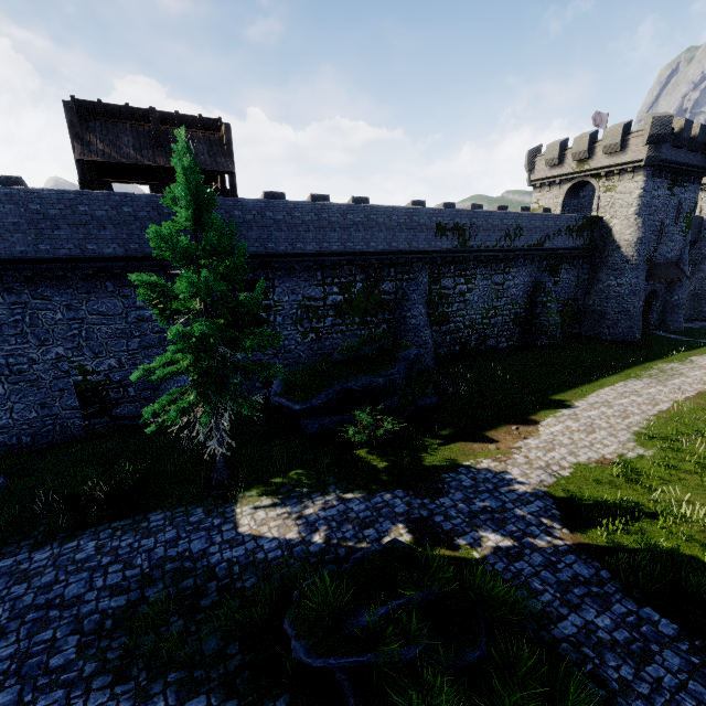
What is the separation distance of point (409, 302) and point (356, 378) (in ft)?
28.6

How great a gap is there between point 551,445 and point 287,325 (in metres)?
14.0

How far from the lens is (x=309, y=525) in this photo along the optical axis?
33.7 feet

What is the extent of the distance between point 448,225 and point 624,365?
14936 mm

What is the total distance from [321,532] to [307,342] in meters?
12.3

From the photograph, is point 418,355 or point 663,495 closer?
point 663,495

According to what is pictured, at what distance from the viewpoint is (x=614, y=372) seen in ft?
73.6

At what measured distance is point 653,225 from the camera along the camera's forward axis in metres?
29.6

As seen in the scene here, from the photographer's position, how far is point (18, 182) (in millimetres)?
16219

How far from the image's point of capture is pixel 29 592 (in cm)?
850

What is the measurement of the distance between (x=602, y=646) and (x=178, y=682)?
8.21 metres

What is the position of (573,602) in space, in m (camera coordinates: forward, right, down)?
(7.84, 4.89, 5.55)

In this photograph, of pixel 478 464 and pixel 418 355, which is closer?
pixel 478 464

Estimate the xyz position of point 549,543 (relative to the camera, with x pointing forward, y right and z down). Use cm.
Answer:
(956, 533, 515)

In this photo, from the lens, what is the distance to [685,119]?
26.2 metres

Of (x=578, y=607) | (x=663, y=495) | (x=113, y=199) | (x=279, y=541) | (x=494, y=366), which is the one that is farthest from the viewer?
(x=494, y=366)

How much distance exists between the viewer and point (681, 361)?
2422 centimetres

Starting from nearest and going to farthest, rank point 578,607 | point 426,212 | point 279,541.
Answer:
point 578,607, point 279,541, point 426,212

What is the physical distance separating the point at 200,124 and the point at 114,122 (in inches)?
142

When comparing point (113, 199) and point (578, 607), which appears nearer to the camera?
point (578, 607)

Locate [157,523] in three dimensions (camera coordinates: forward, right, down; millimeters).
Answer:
(10523, -5837, 5081)

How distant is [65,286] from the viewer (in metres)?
14.8

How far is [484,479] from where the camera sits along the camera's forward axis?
12.2 meters
